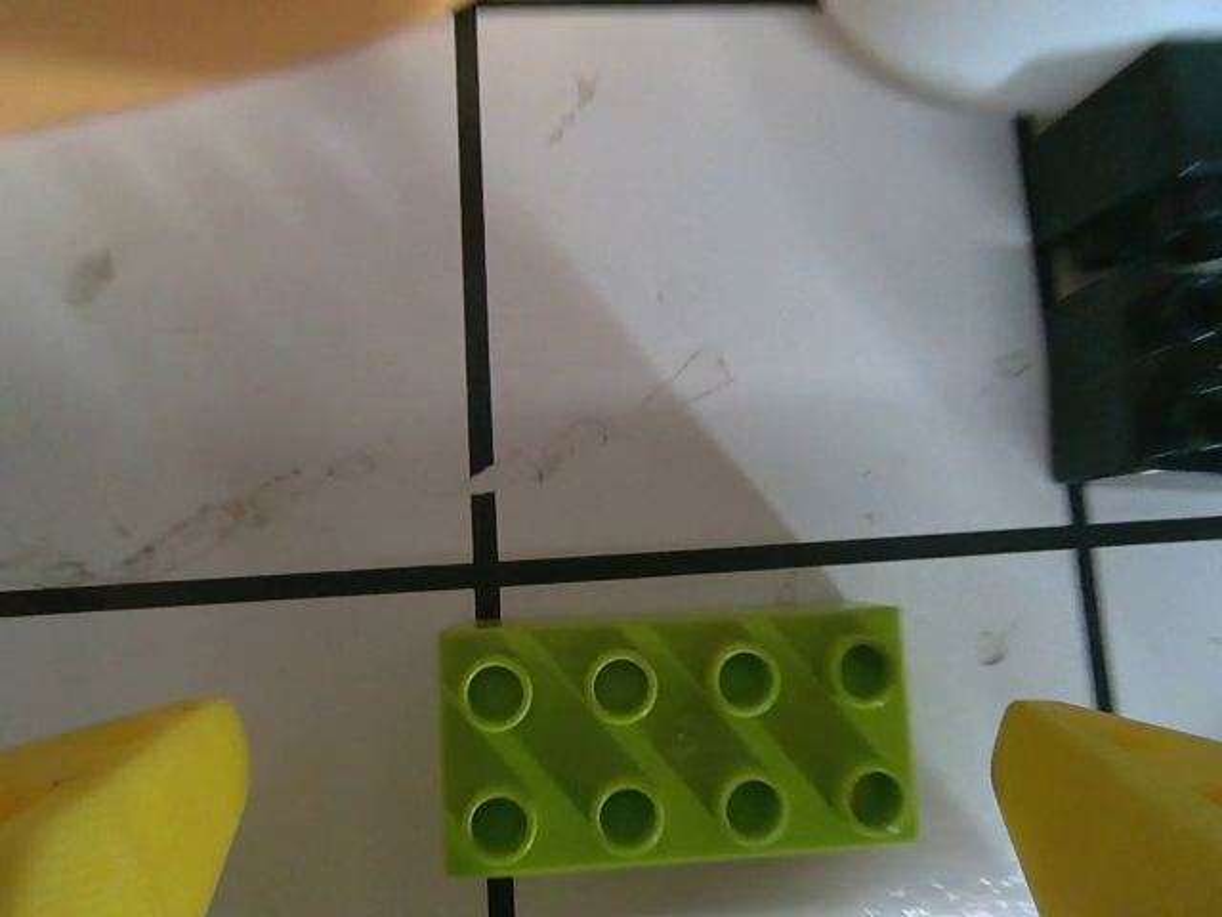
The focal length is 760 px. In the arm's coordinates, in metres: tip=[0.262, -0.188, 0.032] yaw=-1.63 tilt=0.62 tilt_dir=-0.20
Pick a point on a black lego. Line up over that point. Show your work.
Black lego: at (1142, 268)
Spot straight below the gripper: (614, 730)
Offset right in the image ≈ 0.079 m
Offset up in the image ≈ 0.065 m
Image right, in the arm's axes = (cos(yaw), sin(yaw)) = (cos(-1.63), sin(-1.63)) = (-0.059, -0.998)
Image up, in the arm's axes = (-sin(yaw), cos(yaw)) = (0.998, -0.059)
Move = offset right × image right + offset up × image up = 0.079 × (-0.059, -0.998) + 0.065 × (0.998, -0.059) = (0.060, -0.083) m
New position = tip + move = (0.262, -0.188) + (0.060, -0.083) = (0.322, -0.271) m
Length of the move = √(0.060² + (-0.083)²) = 0.102 m
Lined up to begin with (within 0.02 m)? 0.102 ≥ 0.02, so no
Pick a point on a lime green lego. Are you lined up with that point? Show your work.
Lime green lego: at (673, 738)
Spot straight below the gripper: (614, 730)
Offset right in the image ≈ 0.007 m
Offset up in the image ≈ -0.002 m
Image right, in the arm's axes = (cos(yaw), sin(yaw)) = (cos(-1.63), sin(-1.63)) = (-0.059, -0.998)
Image up, in the arm's axes = (-sin(yaw), cos(yaw)) = (0.998, -0.059)
Move = offset right × image right + offset up × image up = 0.007 × (-0.059, -0.998) + (-0.002) × (0.998, -0.059) = (-0.002, -0.007) m
New position = tip + move = (0.262, -0.188) + (-0.002, -0.007) = (0.260, -0.195) m
Length of the move = √((-0.002)² + (-0.007)²) = 0.007 m
Lined up (within 0.02 m)? 0.007 < 0.02, so yes
